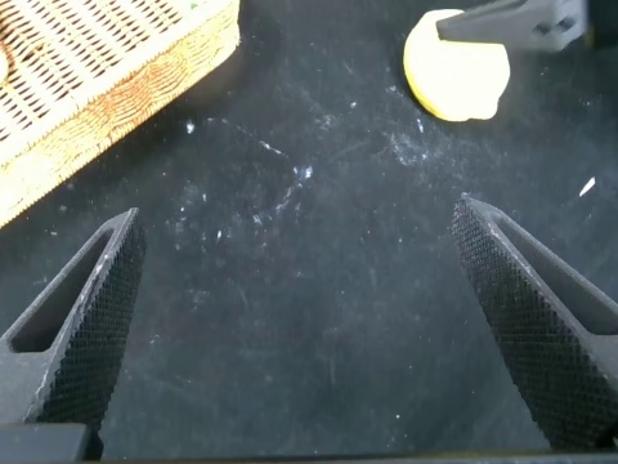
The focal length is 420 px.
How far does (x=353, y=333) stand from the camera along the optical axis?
293 mm

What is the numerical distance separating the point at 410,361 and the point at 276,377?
0.095 metres

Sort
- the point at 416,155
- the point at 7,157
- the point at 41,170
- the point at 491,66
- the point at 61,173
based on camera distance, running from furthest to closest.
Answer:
the point at 416,155, the point at 491,66, the point at 61,173, the point at 41,170, the point at 7,157

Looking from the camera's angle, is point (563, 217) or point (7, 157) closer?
point (7, 157)

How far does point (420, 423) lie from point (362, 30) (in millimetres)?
299

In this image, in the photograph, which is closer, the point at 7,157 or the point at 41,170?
the point at 7,157

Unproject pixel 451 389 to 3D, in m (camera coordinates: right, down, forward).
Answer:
(0.098, 0.110, 0.302)

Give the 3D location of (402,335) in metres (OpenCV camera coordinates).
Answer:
(0.065, 0.073, 0.301)

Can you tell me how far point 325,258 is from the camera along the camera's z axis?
11.72 inches

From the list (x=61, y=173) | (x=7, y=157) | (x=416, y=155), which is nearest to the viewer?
(x=7, y=157)

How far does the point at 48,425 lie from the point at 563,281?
0.329 feet

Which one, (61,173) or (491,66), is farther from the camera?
(491,66)

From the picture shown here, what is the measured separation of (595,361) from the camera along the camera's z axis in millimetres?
77

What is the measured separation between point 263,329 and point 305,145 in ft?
0.448

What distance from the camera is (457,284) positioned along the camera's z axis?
1.044 ft

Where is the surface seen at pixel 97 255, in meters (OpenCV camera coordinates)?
(-0.050, 0.006, 0.094)

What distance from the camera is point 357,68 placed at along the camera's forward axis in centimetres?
33.3

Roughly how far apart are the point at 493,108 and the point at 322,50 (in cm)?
13.3

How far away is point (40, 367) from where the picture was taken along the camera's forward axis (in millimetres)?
66

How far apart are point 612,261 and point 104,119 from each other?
1.283ft

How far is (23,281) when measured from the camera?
24.7 centimetres

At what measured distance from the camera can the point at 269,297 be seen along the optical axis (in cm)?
28.3

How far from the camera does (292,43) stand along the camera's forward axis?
32.4cm
